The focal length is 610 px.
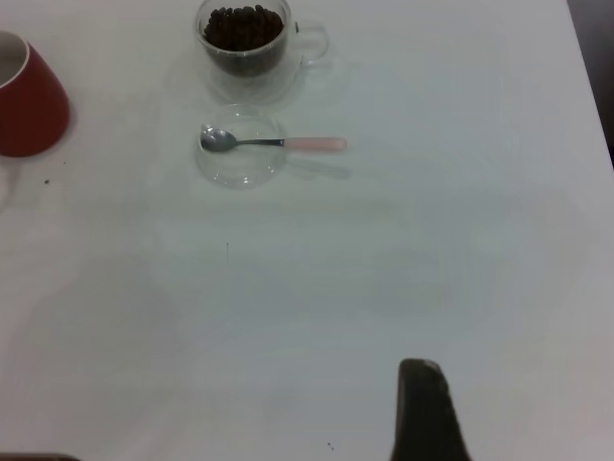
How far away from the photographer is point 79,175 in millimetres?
574

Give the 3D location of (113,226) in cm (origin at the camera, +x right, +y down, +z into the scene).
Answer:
(-17.2, -0.4, 54.6)

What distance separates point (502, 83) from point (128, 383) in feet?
1.442

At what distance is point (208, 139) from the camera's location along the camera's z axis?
577mm

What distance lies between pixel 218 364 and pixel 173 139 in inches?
9.00

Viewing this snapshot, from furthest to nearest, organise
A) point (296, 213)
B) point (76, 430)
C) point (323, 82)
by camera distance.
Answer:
point (323, 82)
point (296, 213)
point (76, 430)

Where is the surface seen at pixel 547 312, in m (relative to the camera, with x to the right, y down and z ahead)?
(0.190, 0.065, 0.489)

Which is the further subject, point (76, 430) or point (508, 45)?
point (508, 45)

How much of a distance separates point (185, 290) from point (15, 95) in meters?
0.216

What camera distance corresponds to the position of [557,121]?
578 mm

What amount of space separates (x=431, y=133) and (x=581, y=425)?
27.9 cm

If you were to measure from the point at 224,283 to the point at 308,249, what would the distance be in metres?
0.077

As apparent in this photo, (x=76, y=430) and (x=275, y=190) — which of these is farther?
(x=275, y=190)

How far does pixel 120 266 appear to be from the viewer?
0.526 metres

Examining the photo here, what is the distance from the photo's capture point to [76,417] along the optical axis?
0.466 meters

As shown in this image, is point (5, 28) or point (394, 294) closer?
point (394, 294)

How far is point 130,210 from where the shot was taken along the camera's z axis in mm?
553

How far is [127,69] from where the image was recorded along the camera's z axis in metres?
0.637

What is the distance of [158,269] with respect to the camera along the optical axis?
1.716ft

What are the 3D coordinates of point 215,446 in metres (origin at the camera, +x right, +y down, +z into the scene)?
(-0.067, 0.158, 0.451)

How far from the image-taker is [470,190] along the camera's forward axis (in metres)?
0.547

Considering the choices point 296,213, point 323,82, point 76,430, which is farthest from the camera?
point 323,82

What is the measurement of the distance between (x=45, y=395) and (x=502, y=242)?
0.387 metres
